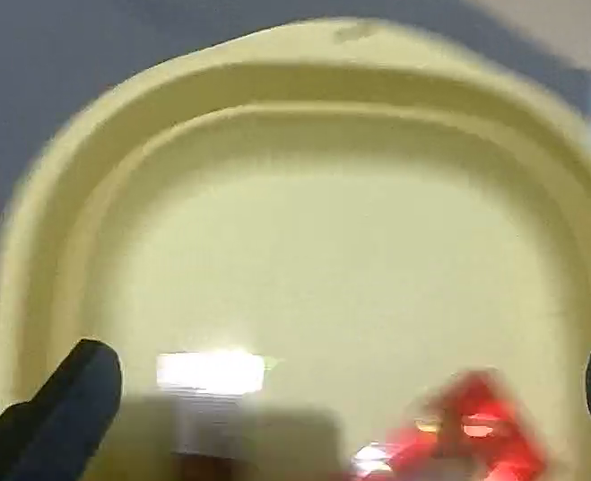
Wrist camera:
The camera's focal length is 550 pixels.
What distance separates the spot at pixel (434, 107) from the camera?

Close to 22.3 cm.

What distance separates the spot at pixel (209, 136) from the camera?

Close to 21.9 cm.

What distance separates the spot at pixel (195, 310) from the camera?

Close to 21.4 cm.

What distance separates the spot at pixel (576, 388) from the camera?

Close to 21.1 cm.

